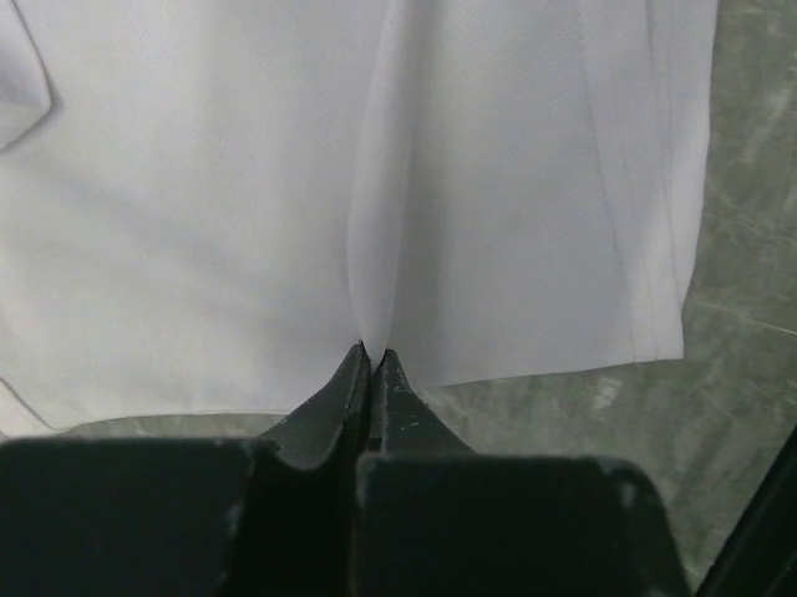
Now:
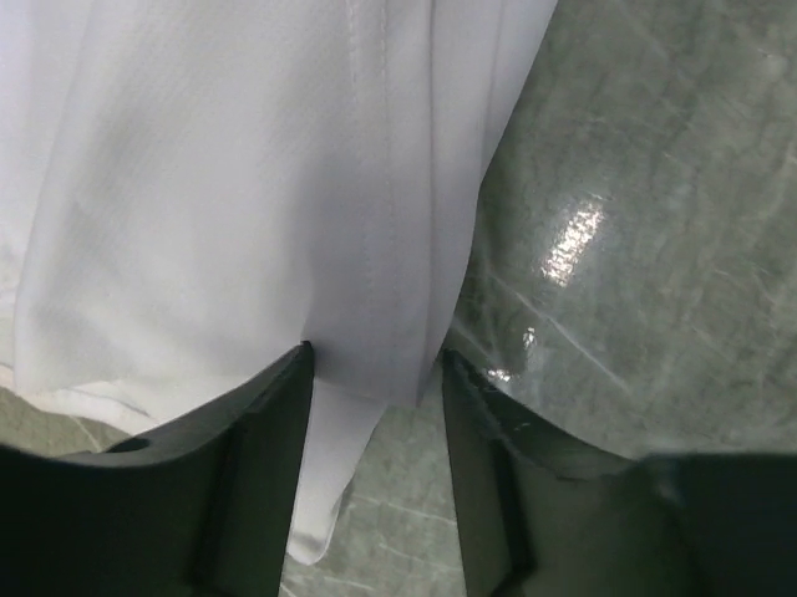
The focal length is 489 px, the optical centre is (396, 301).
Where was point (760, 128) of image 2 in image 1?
out of view
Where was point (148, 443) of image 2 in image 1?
on the gripper
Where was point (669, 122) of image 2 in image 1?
out of view
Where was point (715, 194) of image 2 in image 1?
out of view
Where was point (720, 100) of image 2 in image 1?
out of view
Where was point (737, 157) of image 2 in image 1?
out of view
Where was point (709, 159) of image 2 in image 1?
out of view
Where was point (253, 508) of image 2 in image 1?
on the gripper
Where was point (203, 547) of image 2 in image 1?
on the gripper
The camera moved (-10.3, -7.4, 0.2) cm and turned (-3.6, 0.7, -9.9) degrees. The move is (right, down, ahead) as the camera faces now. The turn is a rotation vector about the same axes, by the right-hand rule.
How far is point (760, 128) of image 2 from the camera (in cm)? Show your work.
Match in image 1: out of view, so can't triangulate
Estimated depth ~ 12.0 cm
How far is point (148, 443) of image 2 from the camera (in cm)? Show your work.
Match in image 1: it moves with the camera, so can't triangulate
Estimated depth ~ 7.5 cm
